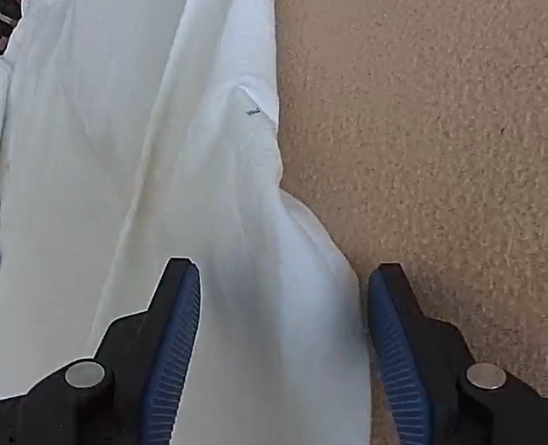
**Which object, the point at (x=158, y=142) or the point at (x=118, y=54), has more distance to the camera?**
the point at (x=118, y=54)

**Need depth of the point at (x=264, y=2) from the camera.**
~17.0 centimetres

**Would you say the point at (x=491, y=188) lies more than 17 centimetres from where the camera is?**
no

**Which sits closer to the camera, the point at (x=210, y=415) or the point at (x=272, y=30), in this frame?**
the point at (x=210, y=415)

**What's the depth of the point at (x=261, y=138) in this frame?**
~14.7 centimetres

**The point at (x=272, y=30) from the point at (x=264, y=2), distance?**
~1.1 centimetres

**How far do you reckon the point at (x=491, y=188) is from the point at (x=261, y=138)?**
~6.6 centimetres

